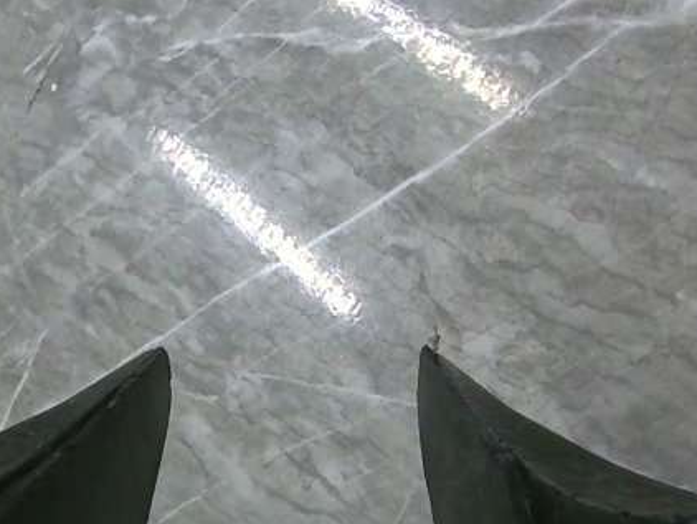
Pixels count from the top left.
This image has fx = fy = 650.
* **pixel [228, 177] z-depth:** 29.0 cm.
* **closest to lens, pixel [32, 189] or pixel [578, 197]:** Pixel [578, 197].
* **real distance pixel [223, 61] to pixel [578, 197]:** 16.0 cm.
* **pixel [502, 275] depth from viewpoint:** 24.9 cm.
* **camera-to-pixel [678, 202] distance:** 22.7 cm.
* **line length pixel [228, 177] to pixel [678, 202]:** 17.8 cm.
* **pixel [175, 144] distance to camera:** 30.0 cm.
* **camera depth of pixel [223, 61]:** 28.8 cm.
